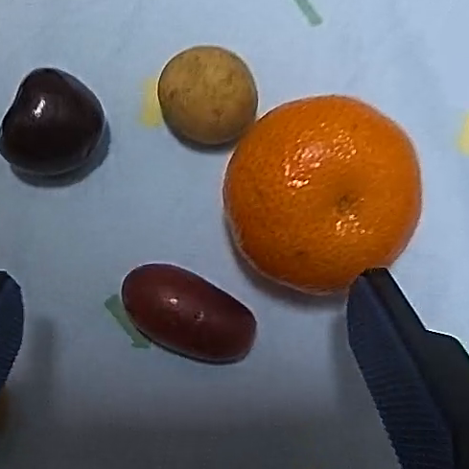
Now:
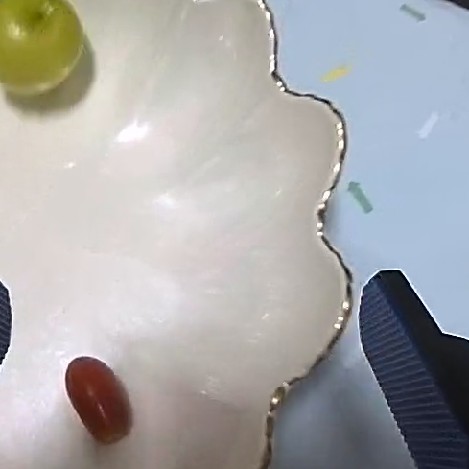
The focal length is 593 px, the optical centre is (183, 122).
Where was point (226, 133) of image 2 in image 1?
out of view
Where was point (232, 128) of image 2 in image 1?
out of view
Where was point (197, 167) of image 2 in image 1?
out of view
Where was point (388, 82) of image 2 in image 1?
out of view
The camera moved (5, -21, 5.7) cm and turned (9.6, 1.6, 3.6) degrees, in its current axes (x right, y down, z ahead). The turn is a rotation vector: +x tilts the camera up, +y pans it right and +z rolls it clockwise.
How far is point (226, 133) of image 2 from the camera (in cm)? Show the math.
In image 1: out of view, so can't triangulate
Depth by eye ≈ 24.1 cm
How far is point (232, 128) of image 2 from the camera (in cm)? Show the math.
In image 1: out of view, so can't triangulate
Depth by eye ≈ 23.9 cm
